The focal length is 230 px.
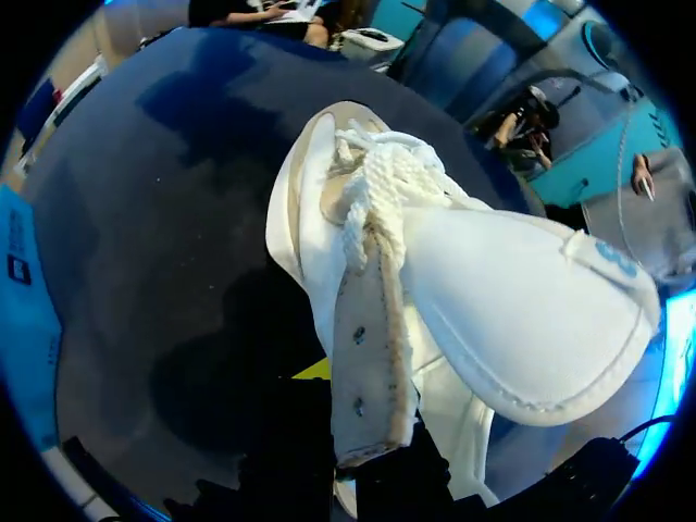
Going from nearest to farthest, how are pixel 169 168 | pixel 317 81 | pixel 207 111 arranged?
pixel 169 168 → pixel 207 111 → pixel 317 81

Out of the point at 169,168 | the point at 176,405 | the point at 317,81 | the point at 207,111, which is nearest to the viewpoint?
the point at 176,405

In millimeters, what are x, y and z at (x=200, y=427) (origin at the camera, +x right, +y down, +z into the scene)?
(-138, 153, 145)

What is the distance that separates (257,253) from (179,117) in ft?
0.82

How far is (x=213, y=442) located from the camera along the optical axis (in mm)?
144

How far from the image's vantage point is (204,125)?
0.702 feet

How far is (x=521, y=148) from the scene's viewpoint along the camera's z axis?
1.23 metres

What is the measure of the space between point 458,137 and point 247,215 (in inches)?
13.95

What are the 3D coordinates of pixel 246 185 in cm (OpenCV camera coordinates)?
(-10.2, -8.3, 21.0)

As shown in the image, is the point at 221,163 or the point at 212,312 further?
the point at 221,163

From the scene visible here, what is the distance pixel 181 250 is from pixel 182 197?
0.06 meters

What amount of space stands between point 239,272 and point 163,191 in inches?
5.44

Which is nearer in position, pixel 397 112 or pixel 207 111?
pixel 207 111

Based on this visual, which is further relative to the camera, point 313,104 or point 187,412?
point 313,104

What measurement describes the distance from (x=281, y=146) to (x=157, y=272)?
7.52 inches

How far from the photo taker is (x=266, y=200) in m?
0.21

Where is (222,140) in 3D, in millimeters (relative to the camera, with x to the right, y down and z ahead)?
(-146, -149, 215)

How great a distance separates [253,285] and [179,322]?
0.271 feet

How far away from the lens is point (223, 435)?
0.489 feet

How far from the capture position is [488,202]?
29.4 cm

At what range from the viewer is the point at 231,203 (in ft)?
0.67

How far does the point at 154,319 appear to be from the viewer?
0.16 metres

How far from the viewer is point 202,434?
0.14 meters
